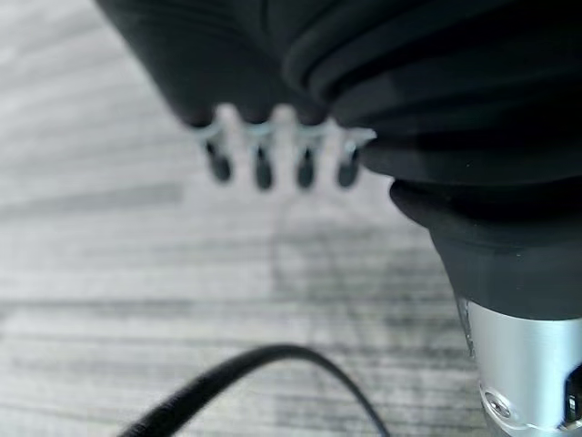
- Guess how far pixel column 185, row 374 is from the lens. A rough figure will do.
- 0.31 metres
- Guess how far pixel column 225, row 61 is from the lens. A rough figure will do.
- 0.08 metres
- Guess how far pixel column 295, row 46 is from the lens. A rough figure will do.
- 0.07 metres
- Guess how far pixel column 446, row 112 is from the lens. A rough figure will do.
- 0.06 metres
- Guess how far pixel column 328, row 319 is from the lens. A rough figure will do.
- 0.29 metres
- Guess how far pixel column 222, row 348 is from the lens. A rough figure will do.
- 0.31 metres
